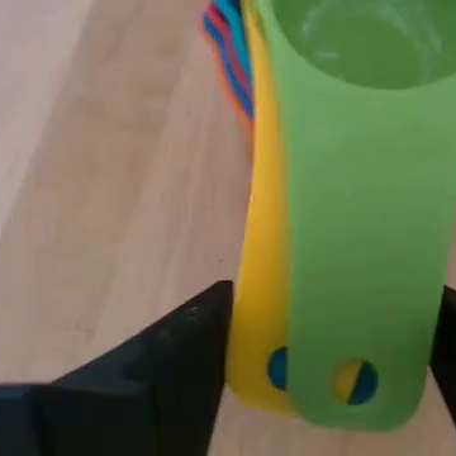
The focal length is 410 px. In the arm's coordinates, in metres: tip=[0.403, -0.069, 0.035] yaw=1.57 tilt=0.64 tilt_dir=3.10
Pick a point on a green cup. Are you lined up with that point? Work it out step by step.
Green cup: pixel (384, 62)
Spot straight below the gripper: (326, 303)
Gap right in the picture ≈ 0.016 m
Gap up in the picture ≈ 0.063 m
Picture right, in the arm's axes = (cos(yaw), sin(yaw)) = (cos(1.57), sin(1.57)) = (0.001, 1.000)
Picture up, in the arm's axes = (-sin(yaw), cos(yaw)) = (-1.000, 0.001)
Move = gap right * picture right + gap up * picture up = 0.016 * (0.001, 1.000) + 0.063 * (-1.000, 0.001) = (-0.063, 0.016) m
Target = tip + move = (0.403, -0.069) + (-0.063, 0.016) = (0.340, -0.053) m
Length of the move = sqrt((-0.063)^2 + 0.016^2) = 0.065 m
Lined up (within 0.02 m)? 0.065 >= 0.02, so no
